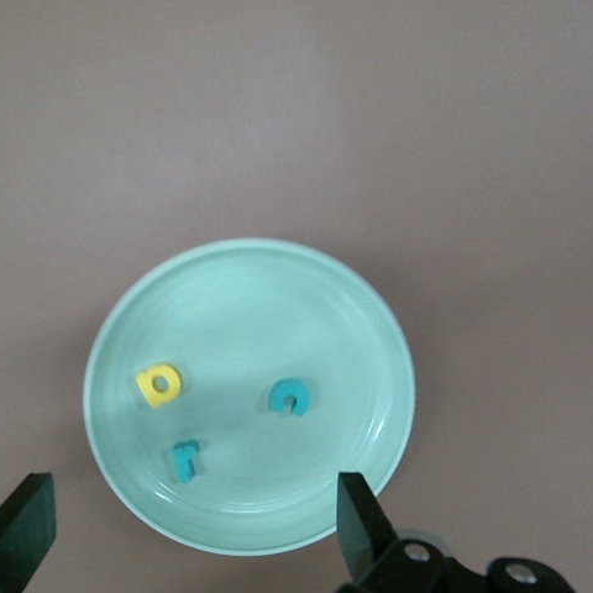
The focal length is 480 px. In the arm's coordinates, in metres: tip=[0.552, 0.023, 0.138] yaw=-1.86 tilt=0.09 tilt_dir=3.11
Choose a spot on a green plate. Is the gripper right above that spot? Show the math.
Green plate: at (243, 314)
Where the gripper would land: (206, 362)
Offset right in the picture ≈ 0.024 m
Offset up in the picture ≈ 0.030 m
Picture right, in the arm's axes = (cos(yaw), sin(yaw)) = (cos(-1.86), sin(-1.86)) = (-0.285, -0.958)
Picture up, in the arm's axes = (-sin(yaw), cos(yaw)) = (0.958, -0.285)
Move = offset right × picture right + offset up × picture up = 0.024 × (-0.285, -0.958) + 0.030 × (0.958, -0.285) = (0.022, -0.032) m
Goal = tip + move = (0.552, 0.023) + (0.022, -0.032) = (0.574, -0.009) m
Length of the move = √(0.022² + (-0.032)²) = 0.039 m
Lined up (within 0.02 m)? 0.039 ≥ 0.02, so no
